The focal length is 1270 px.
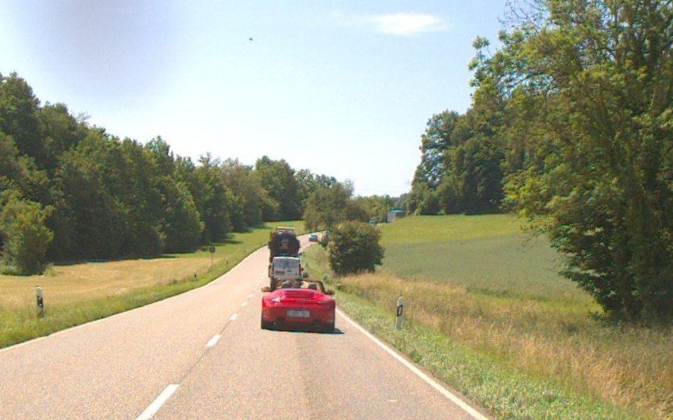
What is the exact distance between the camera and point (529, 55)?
195 feet

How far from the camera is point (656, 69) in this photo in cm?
5729

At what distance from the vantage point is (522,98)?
6213 centimetres

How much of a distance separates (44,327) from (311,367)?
32.8 feet

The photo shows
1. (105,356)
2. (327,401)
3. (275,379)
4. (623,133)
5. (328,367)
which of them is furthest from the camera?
(623,133)

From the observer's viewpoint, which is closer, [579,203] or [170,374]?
[170,374]

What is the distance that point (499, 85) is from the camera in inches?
2379

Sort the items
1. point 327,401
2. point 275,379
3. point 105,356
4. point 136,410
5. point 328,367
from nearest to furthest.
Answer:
point 136,410 → point 327,401 → point 275,379 → point 328,367 → point 105,356

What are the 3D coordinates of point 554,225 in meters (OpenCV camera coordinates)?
(11.04, 0.75, 64.43)

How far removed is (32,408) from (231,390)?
309 centimetres

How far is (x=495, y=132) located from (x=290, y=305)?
35.6 meters

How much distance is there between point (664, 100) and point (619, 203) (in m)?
5.78

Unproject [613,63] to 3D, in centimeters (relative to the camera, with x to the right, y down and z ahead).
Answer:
(1345, -679, 6185)

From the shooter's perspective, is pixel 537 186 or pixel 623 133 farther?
pixel 537 186

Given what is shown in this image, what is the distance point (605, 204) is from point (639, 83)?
6528 millimetres

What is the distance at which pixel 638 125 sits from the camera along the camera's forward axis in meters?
62.0

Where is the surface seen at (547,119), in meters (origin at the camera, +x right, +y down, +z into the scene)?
(10.70, -4.34, 64.52)

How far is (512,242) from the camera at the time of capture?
65382 millimetres

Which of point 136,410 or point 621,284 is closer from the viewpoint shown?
point 136,410

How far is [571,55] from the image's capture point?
2353 inches

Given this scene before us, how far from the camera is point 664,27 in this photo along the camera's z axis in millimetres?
61269

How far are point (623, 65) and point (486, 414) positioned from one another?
41151 millimetres

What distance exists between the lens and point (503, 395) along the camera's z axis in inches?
571
